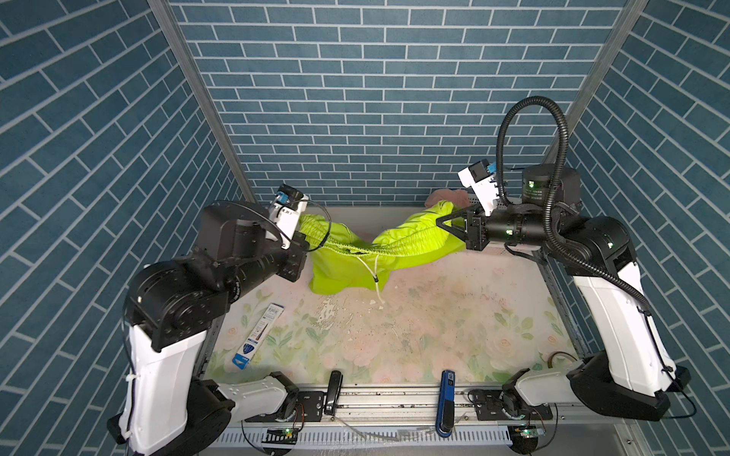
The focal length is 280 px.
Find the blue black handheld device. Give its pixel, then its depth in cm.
(446, 402), 74.1 cm
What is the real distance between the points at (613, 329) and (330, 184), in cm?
102.7
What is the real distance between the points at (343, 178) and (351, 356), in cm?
68.5
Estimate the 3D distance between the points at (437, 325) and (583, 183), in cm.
66.6
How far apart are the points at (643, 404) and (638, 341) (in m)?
0.08
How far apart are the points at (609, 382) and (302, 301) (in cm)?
81.2
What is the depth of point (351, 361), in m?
0.83
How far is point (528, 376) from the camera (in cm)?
63.1
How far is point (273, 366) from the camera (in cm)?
82.6
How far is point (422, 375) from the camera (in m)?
0.81
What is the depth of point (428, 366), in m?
0.83
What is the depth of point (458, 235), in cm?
52.7
